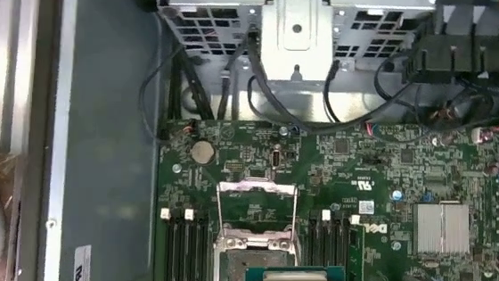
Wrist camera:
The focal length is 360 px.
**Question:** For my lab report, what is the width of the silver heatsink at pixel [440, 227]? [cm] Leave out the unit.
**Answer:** 4.7

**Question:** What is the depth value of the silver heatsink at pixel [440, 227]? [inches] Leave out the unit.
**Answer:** 11.8

